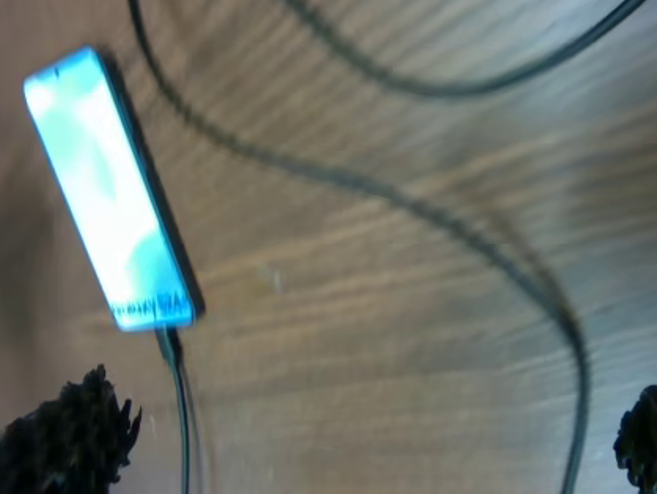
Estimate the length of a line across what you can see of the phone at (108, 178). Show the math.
Physical span ≈ 15.8 cm
Opposite edges: (61, 60), (167, 326)
Apparent span = √((167 − 61)² + (326 − 60)²) = 286 px
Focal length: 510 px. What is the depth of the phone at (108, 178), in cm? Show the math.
Depth = focal length × physical span / apparent span = 510 × 15.8 / 286 = 28.2 cm
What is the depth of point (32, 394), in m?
0.406
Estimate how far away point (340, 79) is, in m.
0.222
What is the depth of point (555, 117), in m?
0.192
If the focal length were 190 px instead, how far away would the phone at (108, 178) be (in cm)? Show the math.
Depth = focal length × physical span / apparent span = 190 × 15.8 / 286 = 10.5 cm
